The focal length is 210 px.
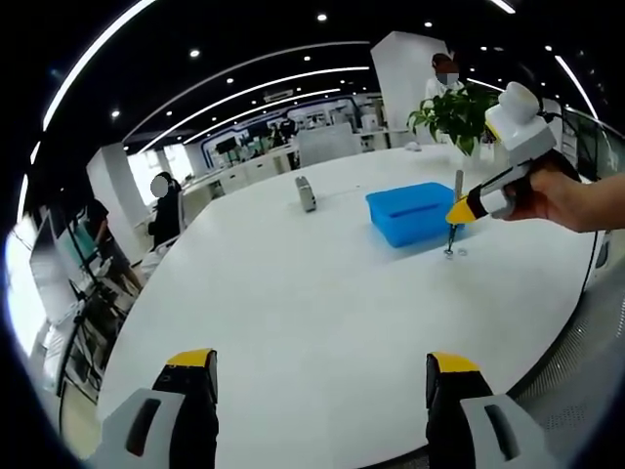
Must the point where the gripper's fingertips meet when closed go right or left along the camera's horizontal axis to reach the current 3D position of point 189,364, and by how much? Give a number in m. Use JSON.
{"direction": "left", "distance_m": 0.070}

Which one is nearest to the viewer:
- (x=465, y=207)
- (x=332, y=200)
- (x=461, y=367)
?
(x=461, y=367)

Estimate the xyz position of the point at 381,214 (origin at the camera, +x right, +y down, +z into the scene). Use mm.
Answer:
(88, -60, 307)

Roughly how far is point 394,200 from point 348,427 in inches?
14.93

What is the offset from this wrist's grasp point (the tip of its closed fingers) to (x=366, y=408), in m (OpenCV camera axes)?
(0.034, 0.079, 0.027)

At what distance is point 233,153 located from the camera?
435.0 cm

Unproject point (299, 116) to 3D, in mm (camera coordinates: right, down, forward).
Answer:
(-642, -3508, 4445)

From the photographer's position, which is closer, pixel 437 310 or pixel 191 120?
pixel 437 310

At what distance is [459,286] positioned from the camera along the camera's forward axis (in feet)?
0.72

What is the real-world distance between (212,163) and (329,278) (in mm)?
5896

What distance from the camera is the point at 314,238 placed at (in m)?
0.40

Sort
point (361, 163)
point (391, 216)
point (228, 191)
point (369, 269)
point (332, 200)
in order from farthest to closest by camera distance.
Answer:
point (228, 191), point (361, 163), point (332, 200), point (391, 216), point (369, 269)

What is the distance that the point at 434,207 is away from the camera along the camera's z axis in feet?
1.27

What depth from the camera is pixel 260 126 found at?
439.4cm

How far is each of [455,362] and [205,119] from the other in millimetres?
6249

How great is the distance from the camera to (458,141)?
0.52 m

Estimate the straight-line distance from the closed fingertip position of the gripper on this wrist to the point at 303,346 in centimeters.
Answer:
11.2

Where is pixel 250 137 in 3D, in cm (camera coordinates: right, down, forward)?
(-189.6, -298.2, 446.2)

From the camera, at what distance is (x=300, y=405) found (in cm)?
15.6

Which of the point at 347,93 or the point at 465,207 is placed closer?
the point at 465,207

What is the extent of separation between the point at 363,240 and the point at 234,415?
1.056 ft

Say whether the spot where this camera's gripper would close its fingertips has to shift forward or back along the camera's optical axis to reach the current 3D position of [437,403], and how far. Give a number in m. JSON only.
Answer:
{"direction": "back", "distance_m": 0.057}

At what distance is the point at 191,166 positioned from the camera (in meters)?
4.59

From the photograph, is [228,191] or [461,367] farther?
[228,191]

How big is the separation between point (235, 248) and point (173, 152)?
600.3 cm

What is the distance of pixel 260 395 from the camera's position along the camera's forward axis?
0.17 m

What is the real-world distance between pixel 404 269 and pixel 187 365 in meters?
0.27
